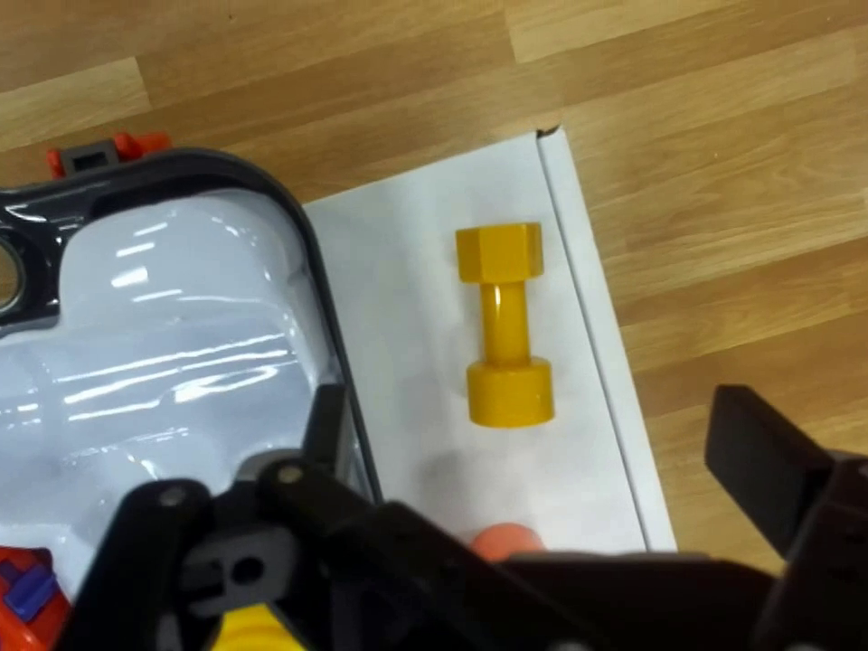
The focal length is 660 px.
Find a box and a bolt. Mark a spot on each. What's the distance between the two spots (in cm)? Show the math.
Box: at (409, 271), depth ≈ 22.9 cm
Bolt: at (506, 325), depth ≈ 21.9 cm
Gap in the image plane ≈ 3.7 cm
Depth gap = 22.9 - 21.9 = 1.0 cm
Straight-line distance = √(gap in the image plane² + depth gap²) = √(3.7² + 1.0²) = 3.8 cm
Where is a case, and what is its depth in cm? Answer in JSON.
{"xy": [100, 397], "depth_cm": 21.5}
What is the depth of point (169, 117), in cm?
33.1
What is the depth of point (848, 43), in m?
0.331
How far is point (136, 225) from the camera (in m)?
0.176
